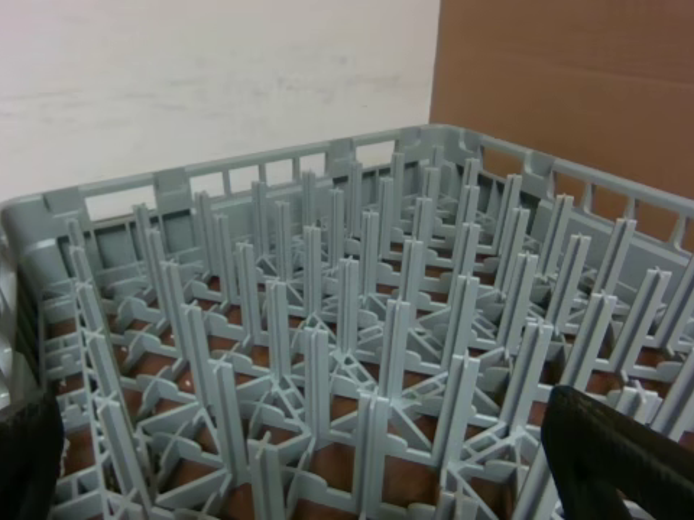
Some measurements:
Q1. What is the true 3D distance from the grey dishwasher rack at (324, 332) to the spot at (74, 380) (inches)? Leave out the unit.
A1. 7.8

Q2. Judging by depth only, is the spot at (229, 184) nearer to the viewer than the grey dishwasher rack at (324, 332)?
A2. No

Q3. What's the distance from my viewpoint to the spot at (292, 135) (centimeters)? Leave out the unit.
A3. 63.2

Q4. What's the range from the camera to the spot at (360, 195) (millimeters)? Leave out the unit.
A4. 503

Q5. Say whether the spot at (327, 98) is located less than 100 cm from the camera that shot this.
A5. Yes

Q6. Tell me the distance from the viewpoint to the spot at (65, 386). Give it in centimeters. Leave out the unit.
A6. 30.9

